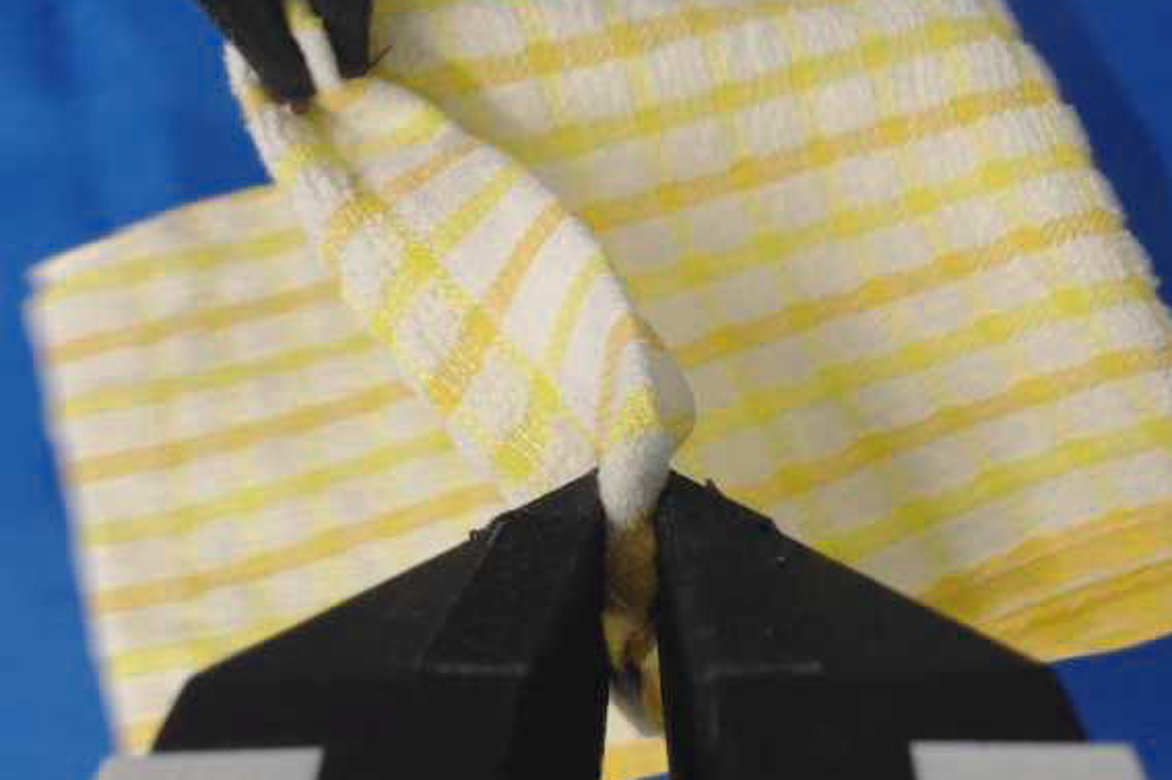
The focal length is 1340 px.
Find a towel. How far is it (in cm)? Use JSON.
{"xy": [799, 254], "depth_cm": 24.8}
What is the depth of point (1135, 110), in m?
0.26
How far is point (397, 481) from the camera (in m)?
0.25
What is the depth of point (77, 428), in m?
0.27
